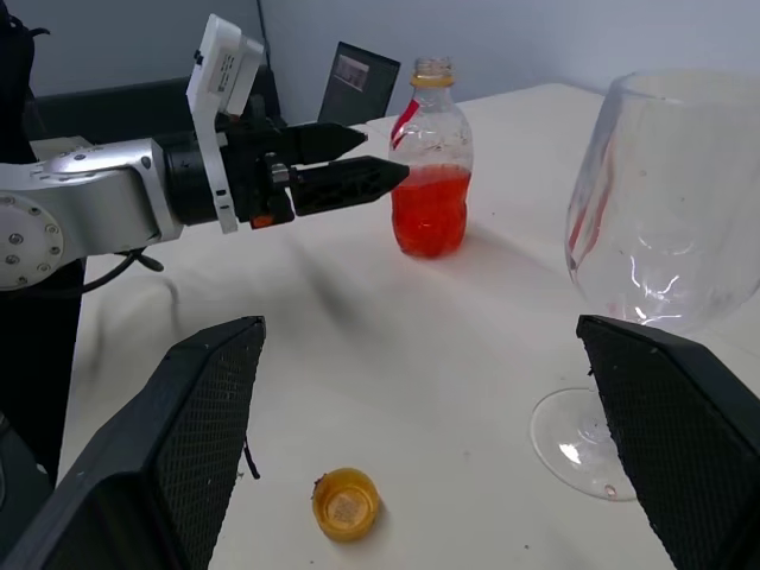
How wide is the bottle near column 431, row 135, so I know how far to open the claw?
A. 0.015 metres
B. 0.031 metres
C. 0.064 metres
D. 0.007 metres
C

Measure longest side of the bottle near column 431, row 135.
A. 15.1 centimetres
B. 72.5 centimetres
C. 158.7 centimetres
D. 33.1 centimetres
A

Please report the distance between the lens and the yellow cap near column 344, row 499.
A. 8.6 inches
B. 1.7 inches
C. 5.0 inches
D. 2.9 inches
A

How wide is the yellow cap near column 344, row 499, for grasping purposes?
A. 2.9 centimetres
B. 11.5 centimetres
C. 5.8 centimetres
A

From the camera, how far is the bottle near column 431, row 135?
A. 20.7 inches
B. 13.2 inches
B

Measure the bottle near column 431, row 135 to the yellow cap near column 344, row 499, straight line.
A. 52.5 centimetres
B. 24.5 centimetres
B

